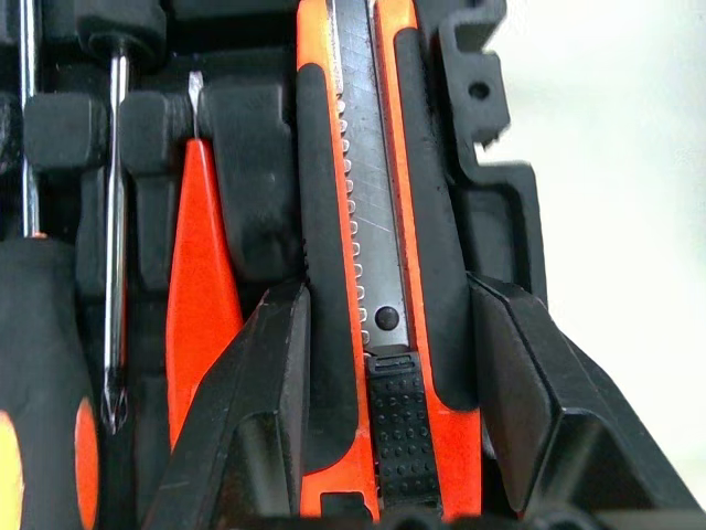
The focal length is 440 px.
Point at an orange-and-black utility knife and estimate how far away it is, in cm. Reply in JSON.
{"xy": [391, 297], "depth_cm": 10.2}
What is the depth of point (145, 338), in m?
0.101
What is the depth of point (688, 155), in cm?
12.1
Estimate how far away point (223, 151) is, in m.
0.097
